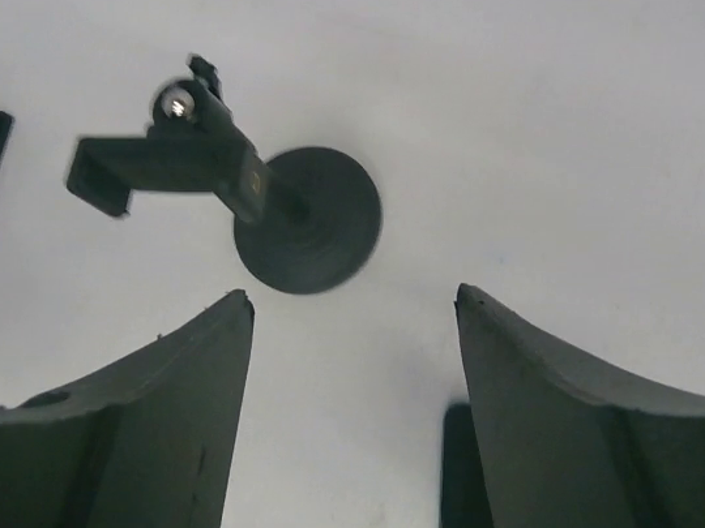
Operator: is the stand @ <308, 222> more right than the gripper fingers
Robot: nope
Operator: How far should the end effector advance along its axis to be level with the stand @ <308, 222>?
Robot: 0.159 m
